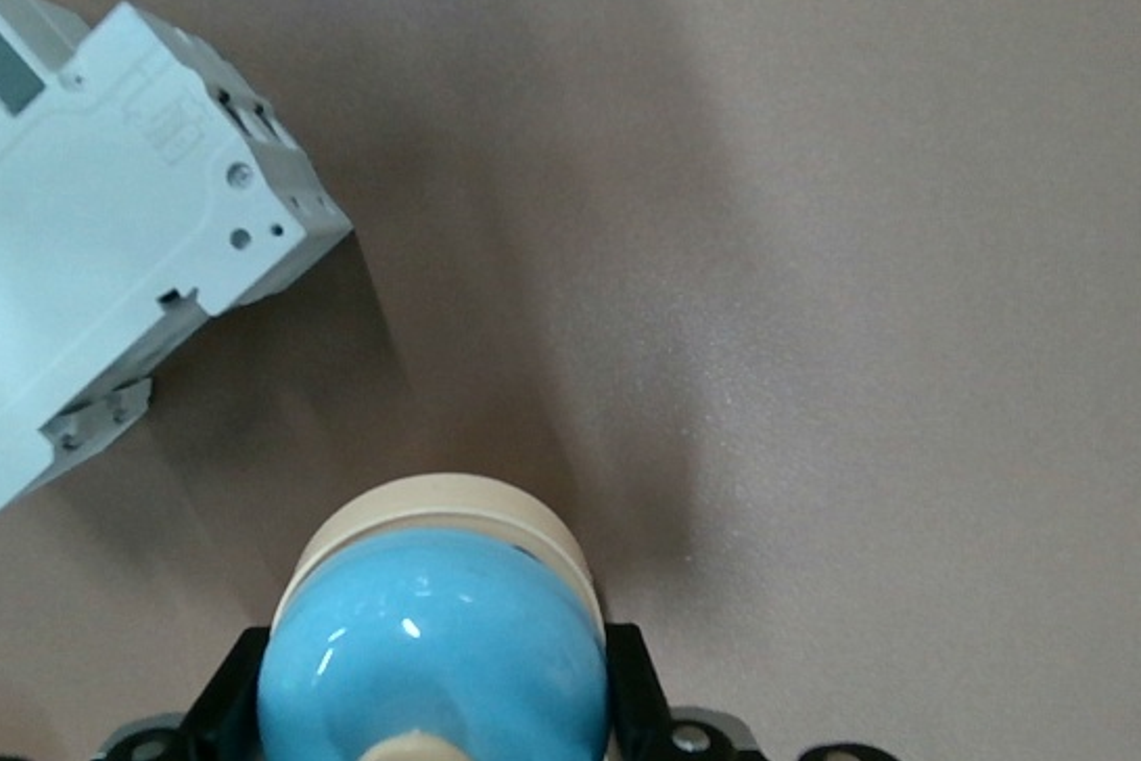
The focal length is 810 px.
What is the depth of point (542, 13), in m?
0.15
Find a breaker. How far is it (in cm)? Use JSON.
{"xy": [42, 228], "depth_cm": 12.3}
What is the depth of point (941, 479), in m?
0.16
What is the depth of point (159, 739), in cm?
11.3
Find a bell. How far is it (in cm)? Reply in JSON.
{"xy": [431, 701], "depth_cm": 11.4}
